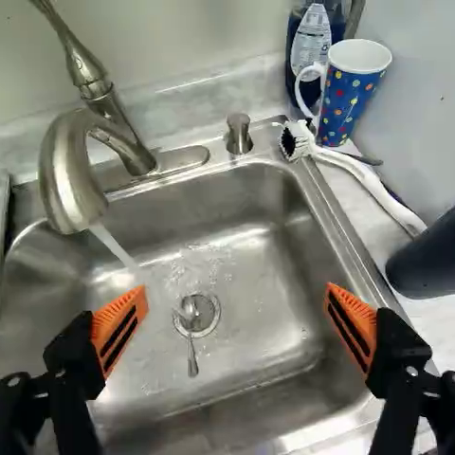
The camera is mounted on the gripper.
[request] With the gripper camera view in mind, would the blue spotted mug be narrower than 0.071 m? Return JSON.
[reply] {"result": false}
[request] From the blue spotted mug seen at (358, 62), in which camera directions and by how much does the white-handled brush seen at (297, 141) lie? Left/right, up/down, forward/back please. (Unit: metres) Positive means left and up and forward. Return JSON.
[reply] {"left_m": 0.073, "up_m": -0.091, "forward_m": 0.063}
